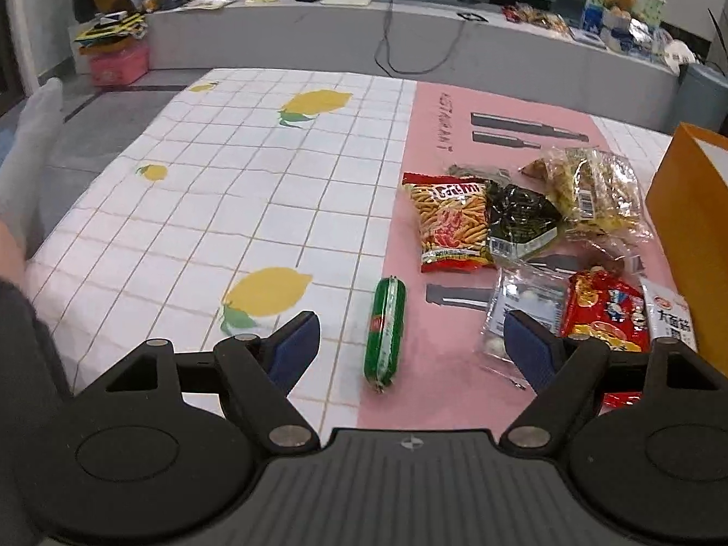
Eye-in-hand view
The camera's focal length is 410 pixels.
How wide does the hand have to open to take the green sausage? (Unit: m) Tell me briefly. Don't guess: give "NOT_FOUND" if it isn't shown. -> Maybe 0.022 meters.
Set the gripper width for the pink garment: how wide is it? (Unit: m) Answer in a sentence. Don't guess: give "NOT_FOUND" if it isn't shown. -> NOT_FOUND
